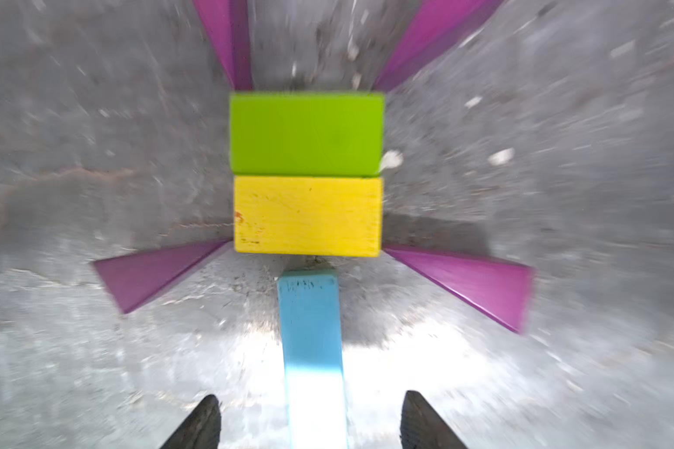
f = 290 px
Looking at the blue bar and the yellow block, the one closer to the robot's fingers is the blue bar.
